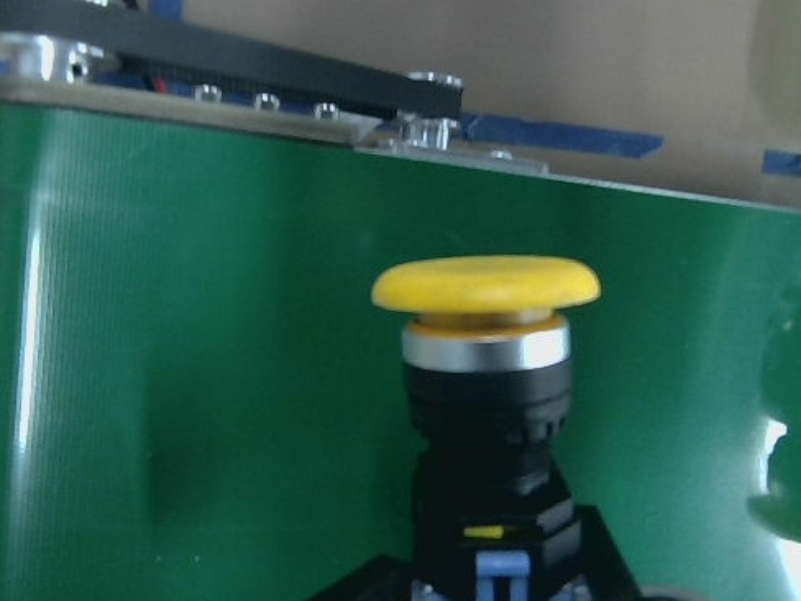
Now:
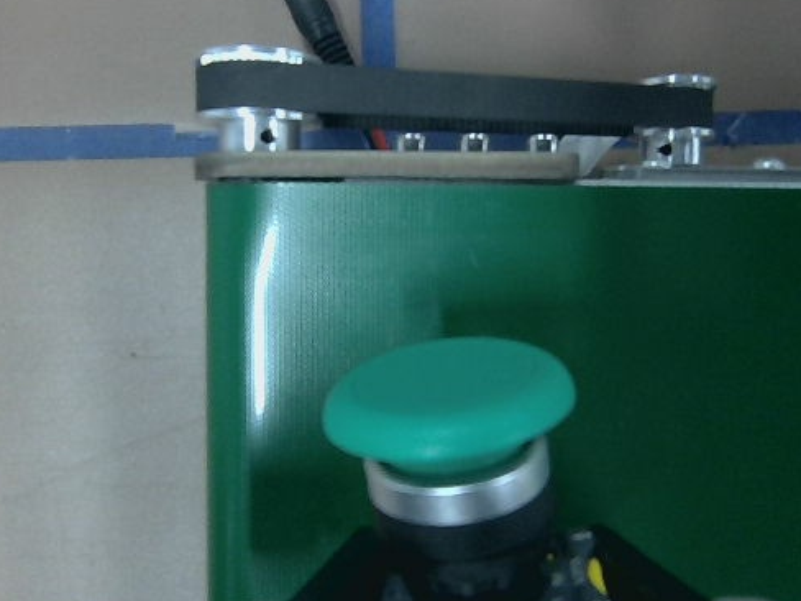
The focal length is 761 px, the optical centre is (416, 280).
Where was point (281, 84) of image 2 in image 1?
[85, 21]
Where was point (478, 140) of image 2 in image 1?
[269, 101]
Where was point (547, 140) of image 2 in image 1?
[329, 110]
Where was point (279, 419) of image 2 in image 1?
[60, 342]
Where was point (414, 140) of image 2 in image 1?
[211, 93]
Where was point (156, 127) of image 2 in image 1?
out of view
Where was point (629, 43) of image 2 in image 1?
[395, 40]
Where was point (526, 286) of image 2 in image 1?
[303, 234]
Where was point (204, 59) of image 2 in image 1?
out of view
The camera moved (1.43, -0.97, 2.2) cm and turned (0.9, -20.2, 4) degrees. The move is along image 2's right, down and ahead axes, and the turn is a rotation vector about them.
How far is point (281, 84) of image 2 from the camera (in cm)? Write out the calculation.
Same point in image 1: (85, 21)
Lens distortion: small
Without the rotation = (85, 21) rotated by (-0.9, 20.2, -4) degrees = (358, 68)
Parallax in x = 358 - 281 = 77 px
Pixels from centre = 358 - 416 = -58 px
Depth = (focal length · move right - pixels from centre · move ahead) / parallax = (761 · 1.43 - (-58) · 2.2) / 77 = (1088.23 - (-127.6)) / 77 = 1215.83 / 77 = 15.8 cm
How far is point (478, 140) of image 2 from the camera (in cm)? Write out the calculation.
Same point in image 1: (269, 101)
Lens distortion: small
Without the rotation = (269, 101) rotated by (-0.9, 20.2, -4) degrees = (528, 116)
Parallax in x = 528 - 478 = 50 px
Pixels from centre = 528 - 416 = 112 px
Depth = (focal length · move right - pixels from centre · move ahead) / parallax = (761 · 1.43 - 112 · 2.2) / 50 = (1088.23 - 246.4) / 50 = 841.83 / 50 = 16.8 cm
